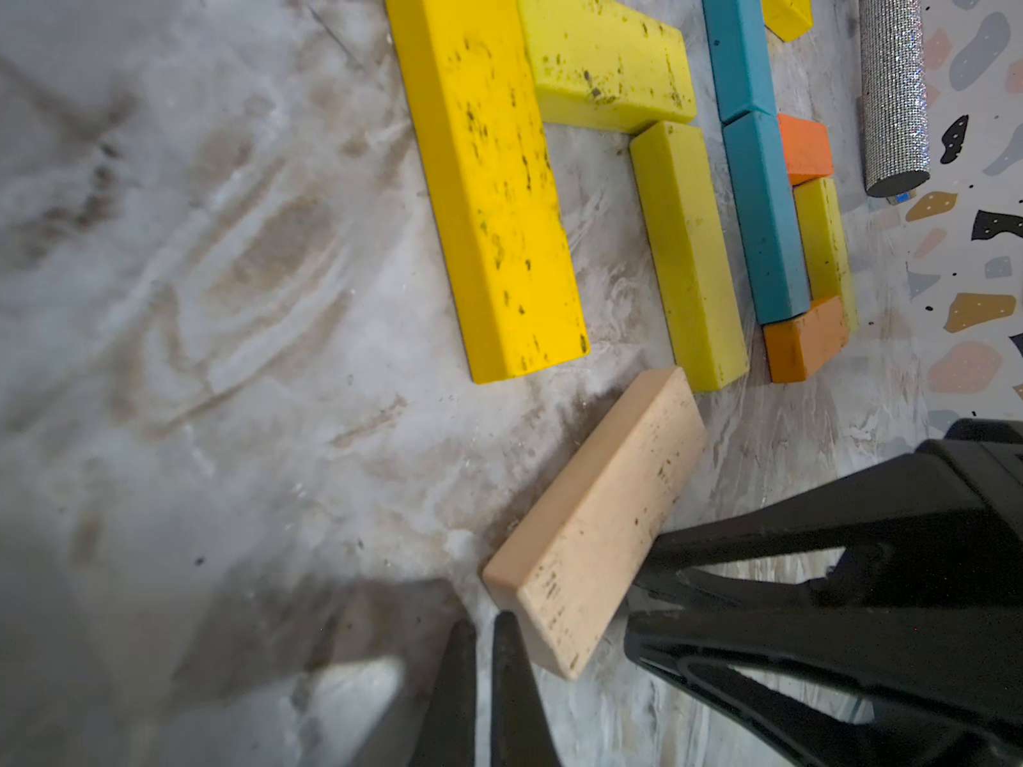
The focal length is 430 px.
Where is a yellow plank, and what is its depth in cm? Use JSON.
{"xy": [461, 49], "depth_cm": 9.1}
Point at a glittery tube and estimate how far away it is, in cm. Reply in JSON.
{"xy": [892, 36], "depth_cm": 36.5}
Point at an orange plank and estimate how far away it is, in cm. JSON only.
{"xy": [806, 339], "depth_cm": 21.3}
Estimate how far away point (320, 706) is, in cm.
7.9
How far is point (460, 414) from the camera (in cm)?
10.2
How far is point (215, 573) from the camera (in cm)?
7.0
